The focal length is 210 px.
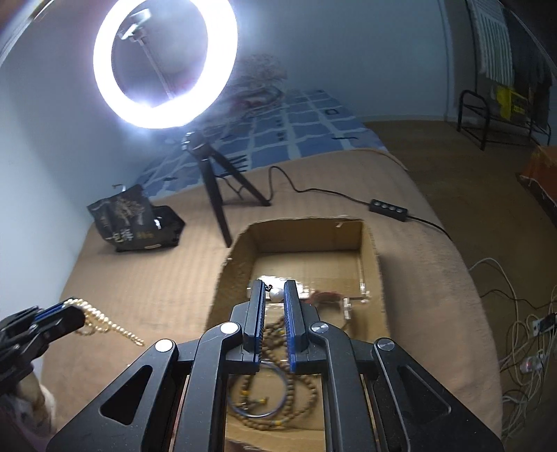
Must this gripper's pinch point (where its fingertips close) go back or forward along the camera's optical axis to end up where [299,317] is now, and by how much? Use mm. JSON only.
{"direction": "back", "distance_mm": 43}

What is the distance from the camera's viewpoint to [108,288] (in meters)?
0.376

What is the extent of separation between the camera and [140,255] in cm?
42.4

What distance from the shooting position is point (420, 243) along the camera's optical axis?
276 mm

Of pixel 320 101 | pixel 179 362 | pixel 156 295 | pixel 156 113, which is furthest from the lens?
pixel 320 101

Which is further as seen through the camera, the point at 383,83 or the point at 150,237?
the point at 383,83

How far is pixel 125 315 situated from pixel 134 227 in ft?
0.609

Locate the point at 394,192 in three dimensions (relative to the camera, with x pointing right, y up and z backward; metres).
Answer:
(0.235, 0.076, -0.368)

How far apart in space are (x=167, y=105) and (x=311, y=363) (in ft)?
1.137

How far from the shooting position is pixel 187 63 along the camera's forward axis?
7.87 inches

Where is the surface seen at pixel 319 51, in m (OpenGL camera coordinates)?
(0.308, 1.215, -1.047)

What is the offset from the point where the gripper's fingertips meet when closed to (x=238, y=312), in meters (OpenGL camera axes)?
(-0.018, -0.001, 0.036)

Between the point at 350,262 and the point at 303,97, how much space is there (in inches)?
46.07

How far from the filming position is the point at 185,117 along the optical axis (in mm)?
265

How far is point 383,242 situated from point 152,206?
40.2 centimetres

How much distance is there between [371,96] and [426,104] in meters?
0.536

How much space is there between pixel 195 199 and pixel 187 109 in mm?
291

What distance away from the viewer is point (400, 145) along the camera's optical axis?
109.1cm

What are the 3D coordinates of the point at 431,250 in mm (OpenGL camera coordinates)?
(239, -30, -261)

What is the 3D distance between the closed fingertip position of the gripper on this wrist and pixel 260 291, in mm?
23

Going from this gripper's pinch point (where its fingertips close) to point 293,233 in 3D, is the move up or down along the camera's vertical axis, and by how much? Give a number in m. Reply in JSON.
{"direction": "up", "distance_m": 0.033}

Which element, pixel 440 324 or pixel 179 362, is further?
pixel 440 324

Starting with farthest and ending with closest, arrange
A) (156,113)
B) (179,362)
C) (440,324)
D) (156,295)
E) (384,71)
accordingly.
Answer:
(384,71) > (156,295) > (156,113) > (440,324) > (179,362)

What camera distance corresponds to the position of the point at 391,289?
244mm

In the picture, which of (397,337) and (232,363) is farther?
(397,337)

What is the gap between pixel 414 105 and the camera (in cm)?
123.4

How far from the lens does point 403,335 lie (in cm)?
19.8
